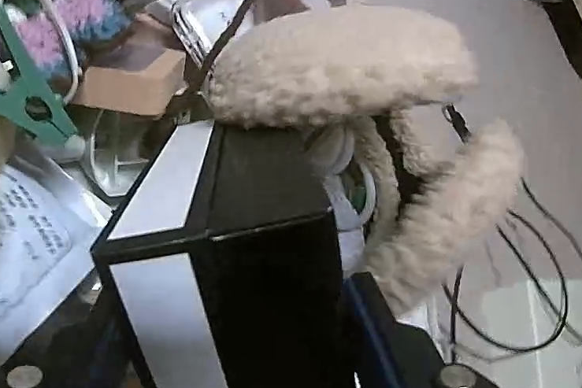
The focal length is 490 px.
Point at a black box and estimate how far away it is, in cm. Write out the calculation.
Pixel: (221, 260)
Opposite edges: (128, 328), (340, 301)
Span in the image = √((340 - 128)² + (328 - 301)²) = 214 px
True span ≈ 4.0 cm
Depth = focal length · true span / span in the image = 490 · 4.0 / 214 = 9.2 cm
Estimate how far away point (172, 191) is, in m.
0.104
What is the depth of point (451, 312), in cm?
34.2
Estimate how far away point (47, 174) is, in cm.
19.1
